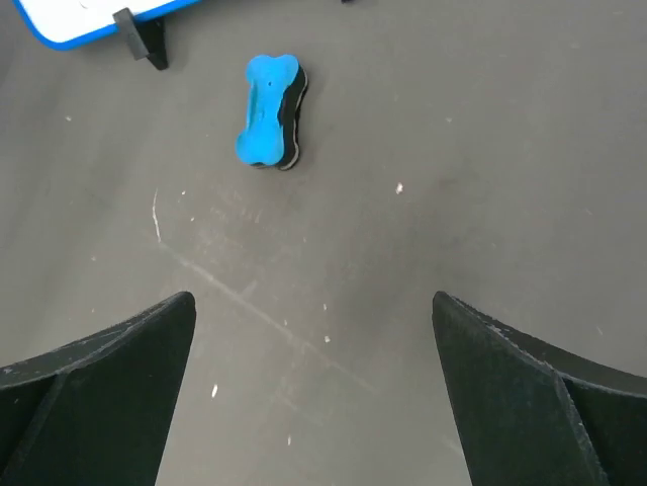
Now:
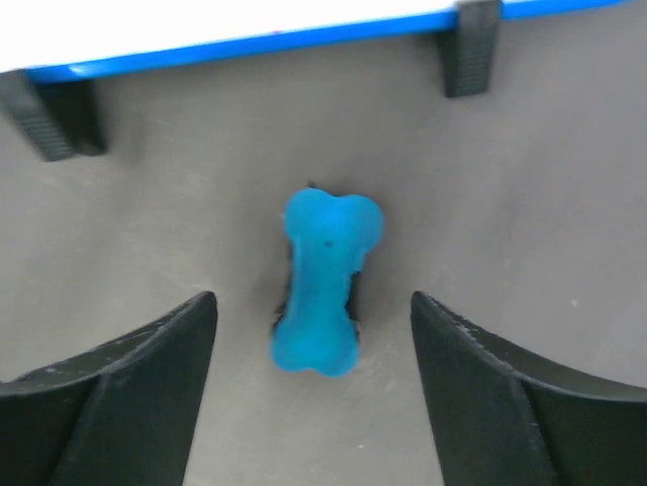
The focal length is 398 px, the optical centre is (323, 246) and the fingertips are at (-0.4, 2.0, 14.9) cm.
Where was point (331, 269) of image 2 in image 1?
[271, 98]
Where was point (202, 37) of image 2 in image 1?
out of view
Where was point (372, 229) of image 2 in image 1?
[293, 71]
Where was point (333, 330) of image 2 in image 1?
[271, 133]
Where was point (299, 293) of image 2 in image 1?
[252, 112]
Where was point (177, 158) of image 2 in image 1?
[203, 65]
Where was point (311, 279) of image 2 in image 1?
[260, 105]
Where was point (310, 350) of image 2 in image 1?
[258, 147]
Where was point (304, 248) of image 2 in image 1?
[255, 86]
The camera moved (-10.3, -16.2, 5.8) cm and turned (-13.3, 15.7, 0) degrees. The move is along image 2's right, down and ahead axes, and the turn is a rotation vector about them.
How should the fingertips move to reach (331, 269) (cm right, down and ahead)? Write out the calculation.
In image 1: (271, 98)
Lens distortion: small
With the camera's turn undone = (271, 98) rotated by (13.3, -15.7, 0) degrees = (137, -39)
Shift in y = -39 - 269 = -308 px
Pixels from centre = -39 - 246 = -285 px
Depth = (focal length × move down - pixels from centre × move ahead) / shift = (398 × (-16.2) - (-285) × 5.8) / (-308) = (-6447.6 - (-1653)) / (-308) = -4794.6 / (-308) = 15.6 cm
Right of the camera = (x - centre x) × depth / focal length = (331 - 323) × 15.6 / 398 = 0.3 cm
Down from the camera = (y - centre y) × depth / focal length = (269 - 246) × 15.6 / 398 = 0.9 cm
From the fingertips = (right, down, depth) - fingertips = (0.3, 0.9, 15.6) - (-0.4, 2.0, 14.9) = (0.7, -1.1, 0.7) cm
Between the fingers? maybe
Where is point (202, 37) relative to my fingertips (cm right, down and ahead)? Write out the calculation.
In image 1: out of view, so can't triangulate
Depth by eye ≈ 13.0 cm
Right of the camera = (x - centre x) × depth / focal length = (202 - 323) × 13.0 / 398 = -4.0 cm
Down from the camera = (y - centre y) × depth / focal length = (37 - 246) × 13.0 / 398 = -6.8 cm
From the fingertips = (right, down, depth) - fingertips = (-4.0, -6.8, 13.0) - (-0.4, 2.0, 14.9) = (-3.6, -8.8, -1.9) cm
Between the fingers? no
